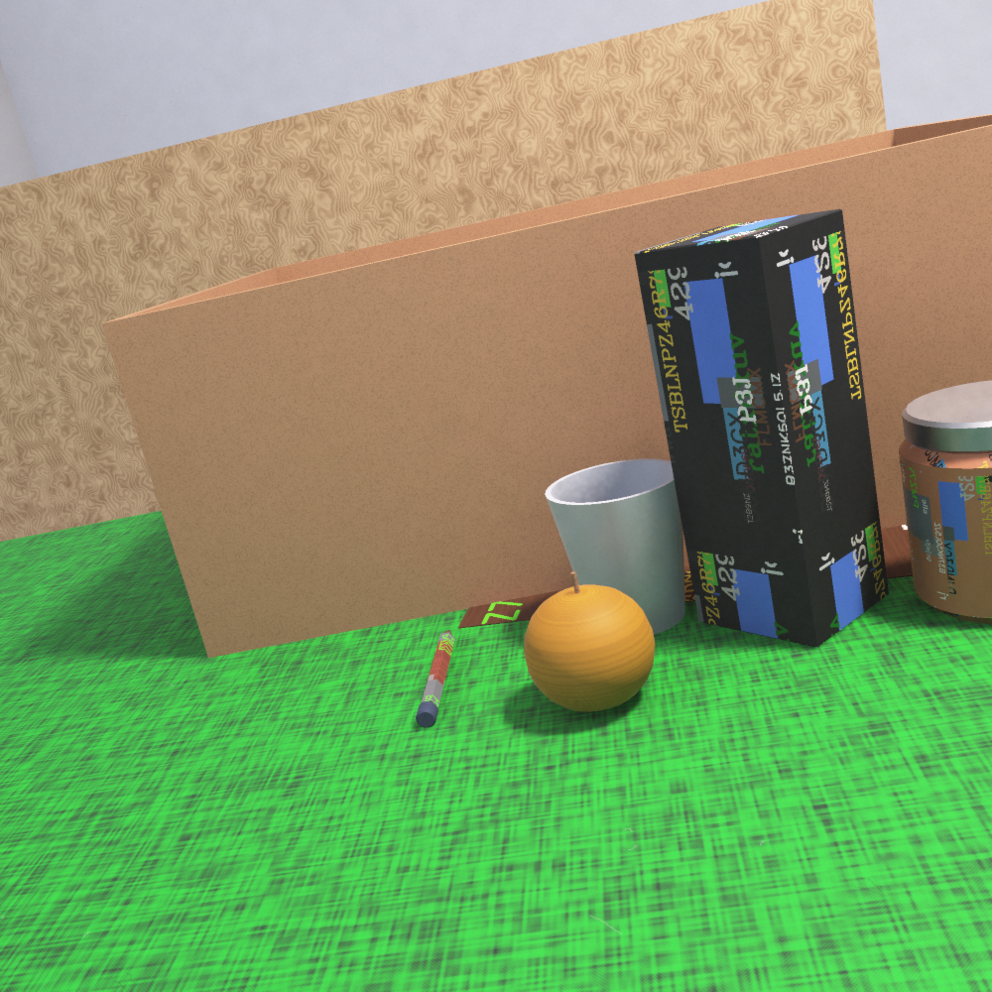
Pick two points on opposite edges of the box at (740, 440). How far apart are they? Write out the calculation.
Real size ~ 9.8 cm
Endpoints: (669, 451), (867, 422)
Size in pixels = sqrt((867 - 669)**2 + (451 - 422)**2) = 200 px
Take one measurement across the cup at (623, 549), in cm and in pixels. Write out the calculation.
Real size ~ 6.1 cm
Endpoints: (569, 559), (683, 539)
Size in pixels = sqrt((683 - 569)**2 + (559 - 539)**2) = 116 px
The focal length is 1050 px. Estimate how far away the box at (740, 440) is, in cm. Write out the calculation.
Depth = focal length * real size / size in pixels = 1050 * 9.8 / 200 = 51.5 cm
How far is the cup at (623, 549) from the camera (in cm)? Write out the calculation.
Depth = focal length * real size / size in pixels = 1050 * 6.1 / 116 = 55.2 cm
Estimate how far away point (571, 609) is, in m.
0.484
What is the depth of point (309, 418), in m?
0.632
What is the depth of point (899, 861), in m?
0.359
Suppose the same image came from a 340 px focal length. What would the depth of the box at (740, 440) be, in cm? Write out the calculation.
Depth = focal length * real size / size in pixels = 340 * 9.8 / 200 = 16.7 cm
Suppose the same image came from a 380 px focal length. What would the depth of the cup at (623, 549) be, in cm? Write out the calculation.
Depth = focal length * real size / size in pixels = 380 * 6.1 / 116 = 20.0 cm
